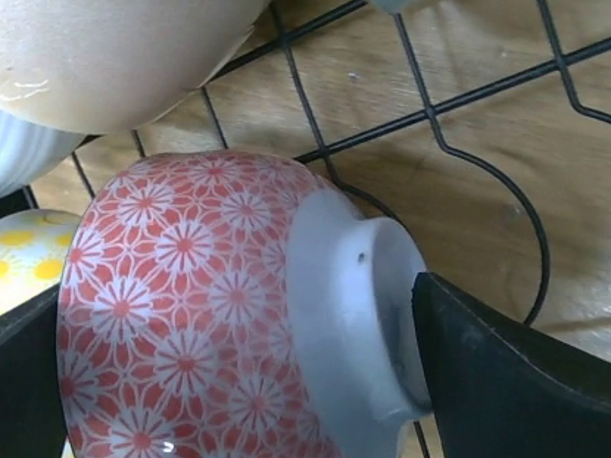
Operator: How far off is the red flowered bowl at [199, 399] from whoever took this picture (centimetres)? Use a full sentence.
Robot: In this image, the depth of the red flowered bowl at [199, 399] is roughly 10.8 centimetres.
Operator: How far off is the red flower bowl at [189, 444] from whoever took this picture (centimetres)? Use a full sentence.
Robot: In this image, the depth of the red flower bowl at [189, 444] is roughly 10.8 centimetres.
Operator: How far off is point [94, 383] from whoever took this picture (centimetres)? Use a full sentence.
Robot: In this image, the depth of point [94, 383] is roughly 10.9 centimetres.
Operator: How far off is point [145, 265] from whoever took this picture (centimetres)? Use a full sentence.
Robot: In this image, the depth of point [145, 265] is roughly 11.4 centimetres.
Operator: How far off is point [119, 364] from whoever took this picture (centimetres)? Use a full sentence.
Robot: In this image, the depth of point [119, 364] is roughly 10.9 centimetres.
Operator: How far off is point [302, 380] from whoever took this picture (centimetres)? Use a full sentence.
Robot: In this image, the depth of point [302, 380] is roughly 11.2 centimetres.
